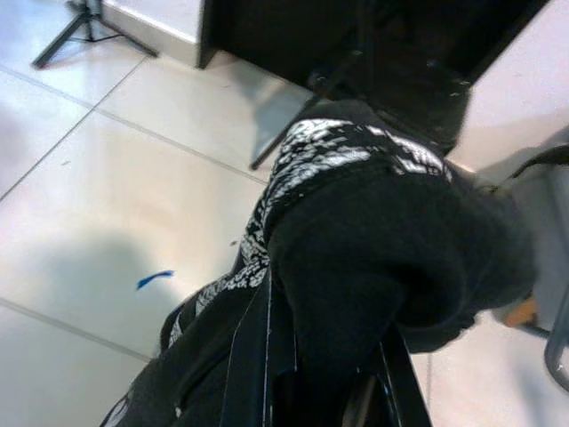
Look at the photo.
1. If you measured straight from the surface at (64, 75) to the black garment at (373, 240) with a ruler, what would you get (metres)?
1.255
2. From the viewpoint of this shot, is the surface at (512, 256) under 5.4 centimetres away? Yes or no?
No.
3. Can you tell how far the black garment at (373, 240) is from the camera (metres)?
0.063
